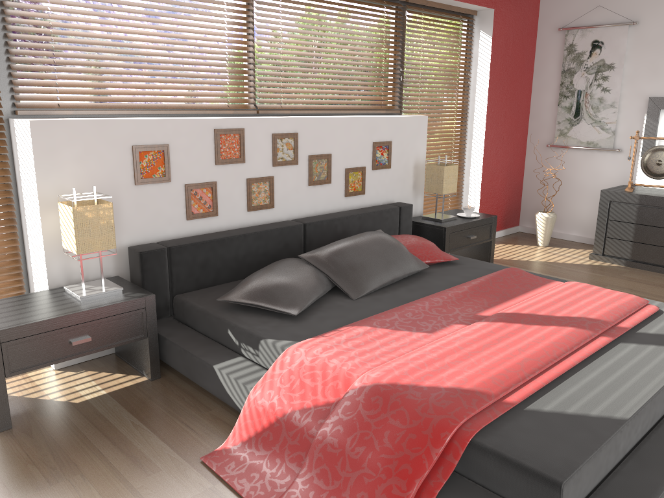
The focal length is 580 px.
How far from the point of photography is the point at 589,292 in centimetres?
296

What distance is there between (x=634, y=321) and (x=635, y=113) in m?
3.14

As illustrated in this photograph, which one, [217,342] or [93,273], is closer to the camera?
[217,342]

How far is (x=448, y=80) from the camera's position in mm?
5030

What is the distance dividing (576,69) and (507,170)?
1.10 metres

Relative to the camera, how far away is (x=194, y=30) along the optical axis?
10.9 feet

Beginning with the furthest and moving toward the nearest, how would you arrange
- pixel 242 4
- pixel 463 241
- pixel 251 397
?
pixel 463 241 > pixel 242 4 > pixel 251 397

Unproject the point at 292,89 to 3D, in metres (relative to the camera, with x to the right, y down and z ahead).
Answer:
(-0.27, -1.09, 3.91)

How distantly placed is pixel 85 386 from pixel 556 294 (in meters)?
2.33

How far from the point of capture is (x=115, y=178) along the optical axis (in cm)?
288

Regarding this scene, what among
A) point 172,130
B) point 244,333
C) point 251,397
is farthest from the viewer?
point 172,130

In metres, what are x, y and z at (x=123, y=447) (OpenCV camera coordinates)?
(-0.80, 0.76, 2.20)

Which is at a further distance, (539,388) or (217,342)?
(217,342)

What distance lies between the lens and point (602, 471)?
5.67ft

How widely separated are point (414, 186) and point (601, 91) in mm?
2147

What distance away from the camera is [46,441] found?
2.23 m

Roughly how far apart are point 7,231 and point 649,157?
4648mm

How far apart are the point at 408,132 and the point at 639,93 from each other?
225 cm

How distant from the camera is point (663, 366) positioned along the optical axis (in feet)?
7.35

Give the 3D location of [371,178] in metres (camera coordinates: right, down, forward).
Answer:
(0.29, -0.51, 4.19)

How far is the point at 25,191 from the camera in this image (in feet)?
9.07

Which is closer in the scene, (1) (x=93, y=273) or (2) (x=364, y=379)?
(2) (x=364, y=379)

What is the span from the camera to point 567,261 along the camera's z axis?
491 cm
